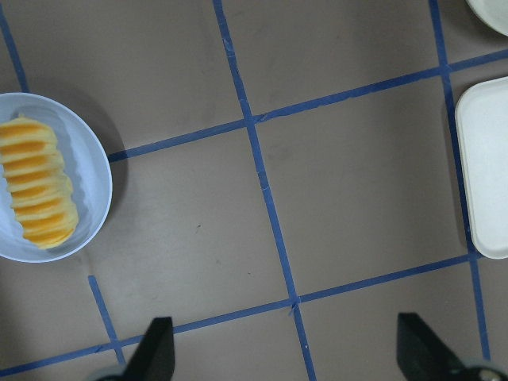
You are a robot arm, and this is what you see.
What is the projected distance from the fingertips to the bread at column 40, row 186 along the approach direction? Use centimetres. Roughly 25.7 cm ahead of the tips.
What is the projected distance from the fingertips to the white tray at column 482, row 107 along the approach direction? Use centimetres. Roughly 30.1 cm ahead of the tips.
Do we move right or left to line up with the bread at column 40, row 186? I'd say left.
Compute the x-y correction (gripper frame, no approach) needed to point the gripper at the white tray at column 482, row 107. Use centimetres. You'd move 26.1 cm to the right and 12.6 cm up.
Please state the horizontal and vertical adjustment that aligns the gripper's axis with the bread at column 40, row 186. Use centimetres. The alignment correction needed for the bread at column 40, row 186 in gripper coordinates is 25.4 cm to the left and 3.4 cm up.
